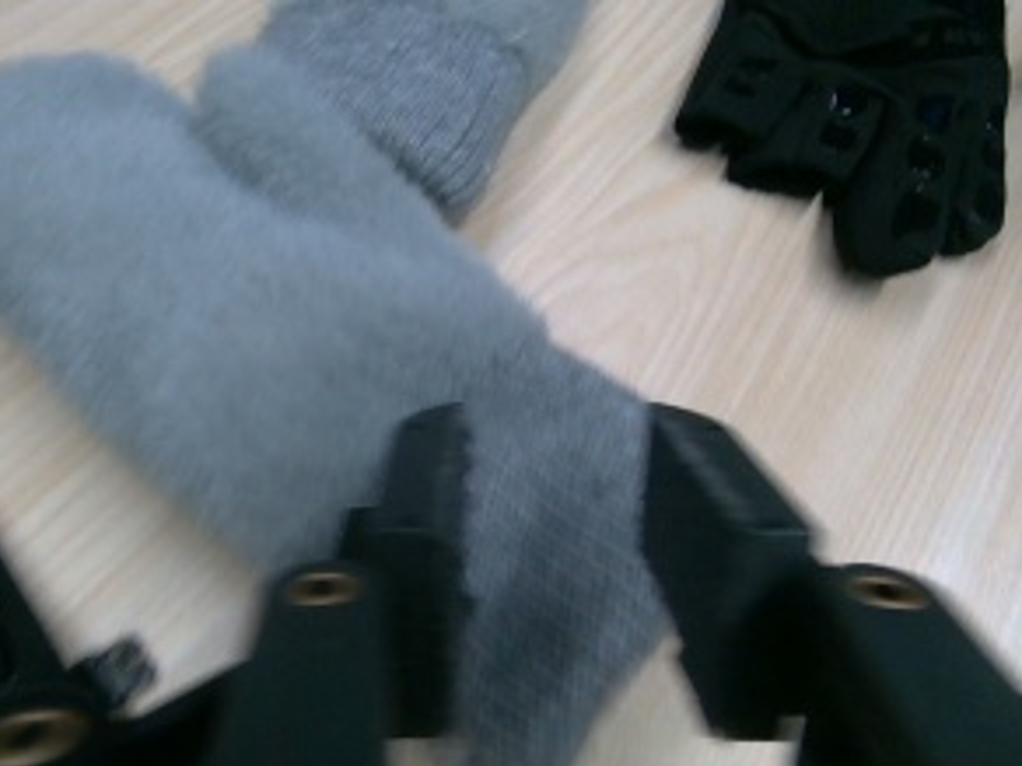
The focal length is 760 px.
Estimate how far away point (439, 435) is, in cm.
10.0
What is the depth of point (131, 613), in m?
0.16
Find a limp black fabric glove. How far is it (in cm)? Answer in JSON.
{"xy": [848, 96], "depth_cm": 23.7}
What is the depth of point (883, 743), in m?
0.06
